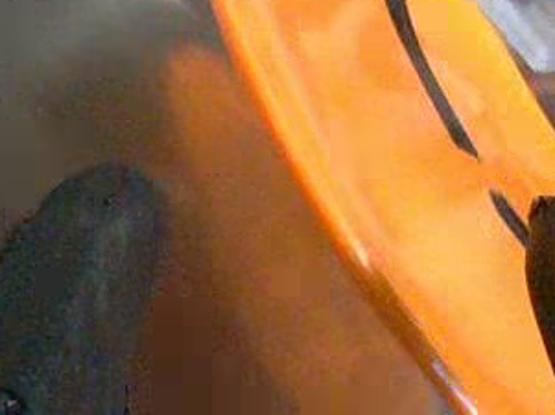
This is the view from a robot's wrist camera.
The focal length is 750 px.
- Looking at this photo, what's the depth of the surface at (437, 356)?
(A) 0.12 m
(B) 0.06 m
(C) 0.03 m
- (A) 0.12 m
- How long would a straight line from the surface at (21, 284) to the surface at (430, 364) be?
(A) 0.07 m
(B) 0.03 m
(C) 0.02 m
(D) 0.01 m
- (A) 0.07 m
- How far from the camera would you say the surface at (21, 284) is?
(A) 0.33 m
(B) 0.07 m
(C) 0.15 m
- (B) 0.07 m
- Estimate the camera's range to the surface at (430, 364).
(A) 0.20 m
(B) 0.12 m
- (B) 0.12 m
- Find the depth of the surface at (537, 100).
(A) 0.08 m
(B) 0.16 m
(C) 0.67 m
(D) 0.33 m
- (D) 0.33 m
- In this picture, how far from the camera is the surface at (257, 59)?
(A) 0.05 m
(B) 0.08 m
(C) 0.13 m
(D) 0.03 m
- (C) 0.13 m
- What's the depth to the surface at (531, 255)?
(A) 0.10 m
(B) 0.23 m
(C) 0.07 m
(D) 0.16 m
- (A) 0.10 m
